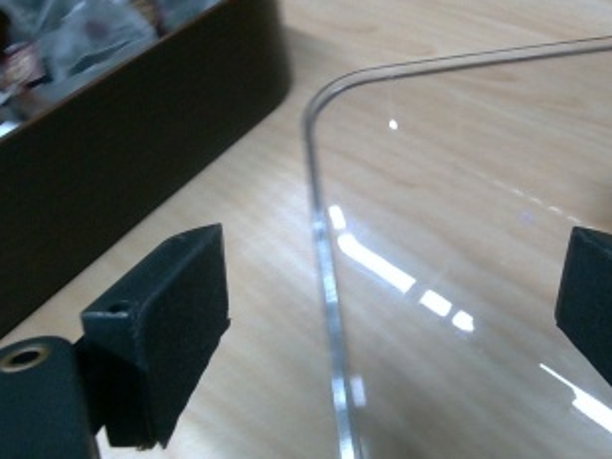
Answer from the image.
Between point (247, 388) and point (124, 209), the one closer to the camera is point (247, 388).
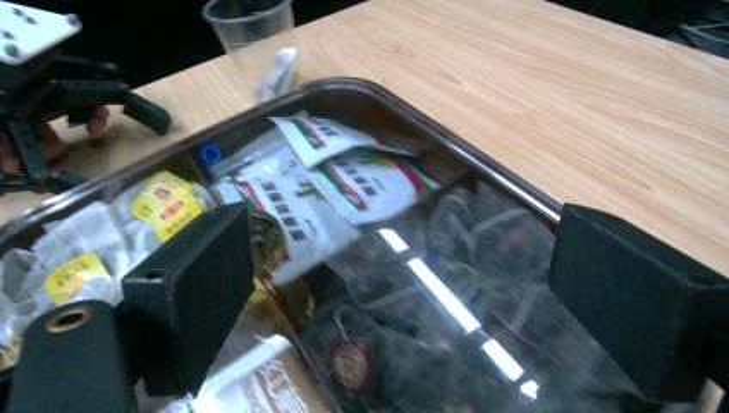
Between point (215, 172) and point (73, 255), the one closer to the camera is point (73, 255).
